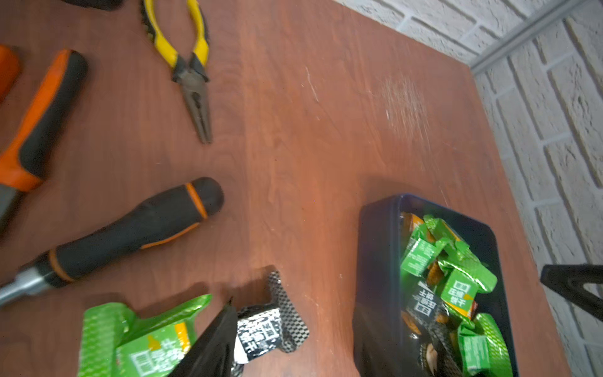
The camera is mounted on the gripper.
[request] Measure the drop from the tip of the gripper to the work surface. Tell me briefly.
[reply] To bring its tips level with the work surface, the hand must descend 11.7 centimeters.
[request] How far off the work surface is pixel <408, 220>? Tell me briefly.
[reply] Relative to the work surface, the height of pixel <408, 220> is 2.8 centimeters.
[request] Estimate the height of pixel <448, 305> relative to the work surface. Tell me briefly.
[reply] Measured up from the work surface, pixel <448, 305> is at 3.9 centimeters.
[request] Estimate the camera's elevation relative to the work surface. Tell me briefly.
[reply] The camera is 21.3 centimeters above the work surface.
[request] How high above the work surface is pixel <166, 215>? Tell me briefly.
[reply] Pixel <166, 215> is 3.3 centimeters above the work surface.
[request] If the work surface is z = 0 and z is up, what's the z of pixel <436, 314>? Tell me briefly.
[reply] Pixel <436, 314> is 3.4 centimeters above the work surface.
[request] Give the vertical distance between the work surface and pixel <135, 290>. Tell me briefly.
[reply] Measured up from the work surface, pixel <135, 290> is at 0.0 centimeters.
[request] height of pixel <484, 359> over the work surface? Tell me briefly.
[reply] Pixel <484, 359> is 4.6 centimeters above the work surface.
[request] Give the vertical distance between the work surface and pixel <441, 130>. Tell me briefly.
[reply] Relative to the work surface, the height of pixel <441, 130> is 0.0 centimeters.
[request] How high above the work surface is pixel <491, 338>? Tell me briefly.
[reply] Relative to the work surface, the height of pixel <491, 338> is 4.9 centimeters.
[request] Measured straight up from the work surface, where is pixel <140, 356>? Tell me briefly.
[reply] Pixel <140, 356> is 1.9 centimeters above the work surface.
